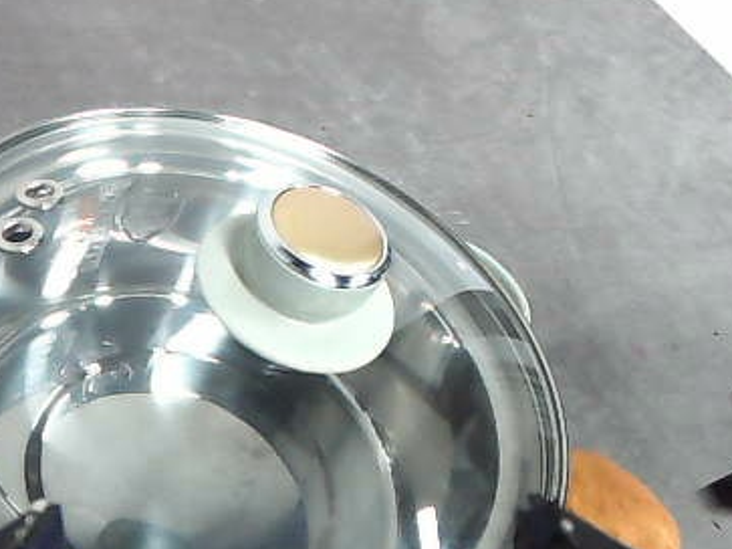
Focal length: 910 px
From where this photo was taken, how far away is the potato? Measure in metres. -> Looks like 0.453 meters.
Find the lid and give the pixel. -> (238, 406)
